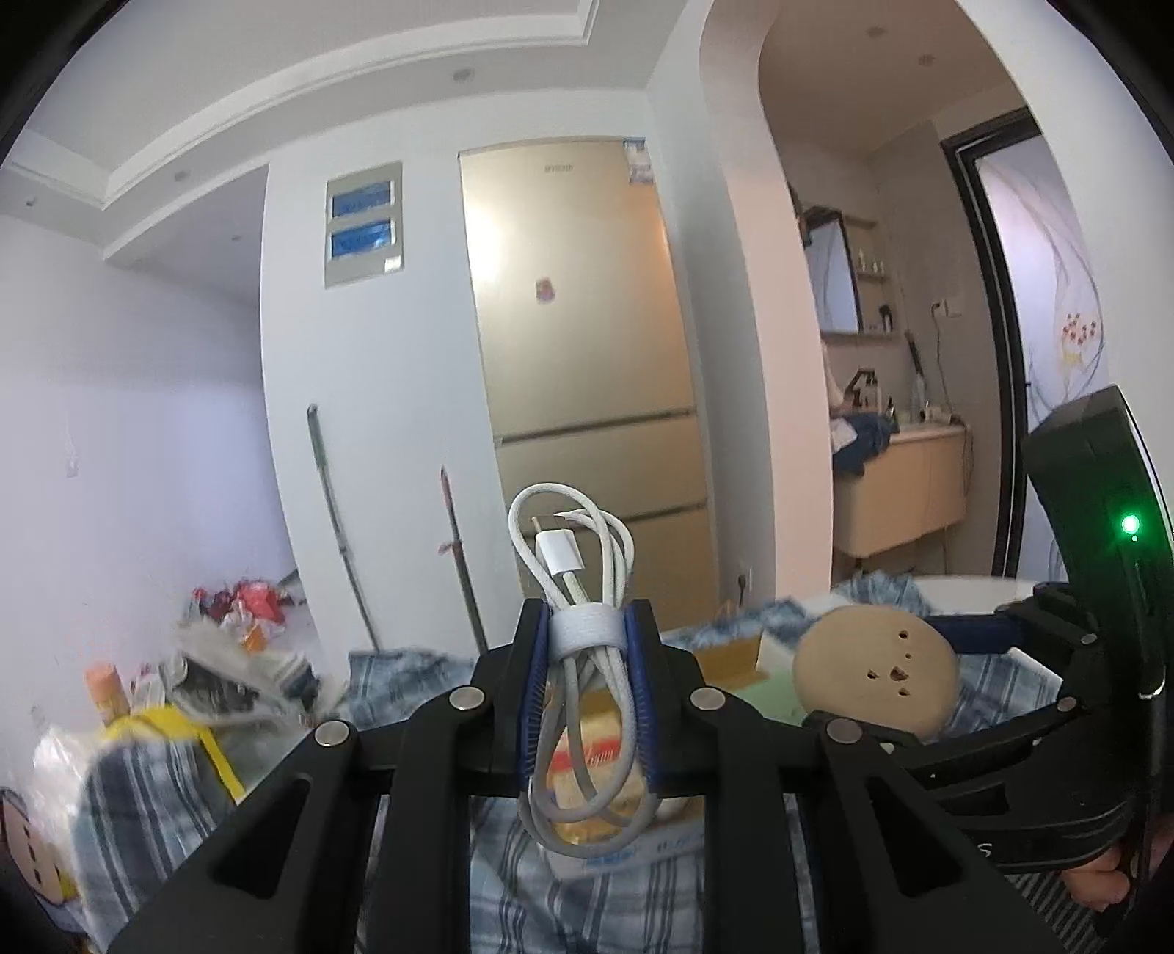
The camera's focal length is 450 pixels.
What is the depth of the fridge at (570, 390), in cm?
113.5
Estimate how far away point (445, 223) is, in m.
1.408
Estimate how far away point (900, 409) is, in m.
1.755
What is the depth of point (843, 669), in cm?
15.5
